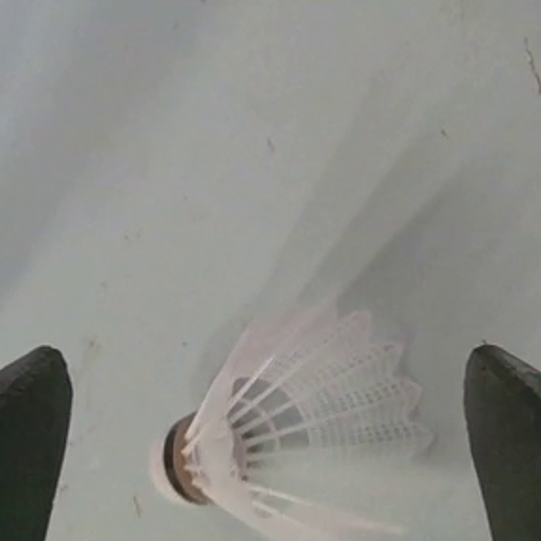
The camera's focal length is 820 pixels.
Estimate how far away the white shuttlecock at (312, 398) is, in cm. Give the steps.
Real span ≈ 6.7 cm
Edges: (260, 532), (345, 317)
Span in pixels = √((345 - 260)² + (532 - 317)²) = 231 px
Distance = focal length × real span / span in pixels = 820 × 6.7 / 231 = 23.8 cm
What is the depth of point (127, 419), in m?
0.276
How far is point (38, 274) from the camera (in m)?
0.305
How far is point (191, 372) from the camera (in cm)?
26.0
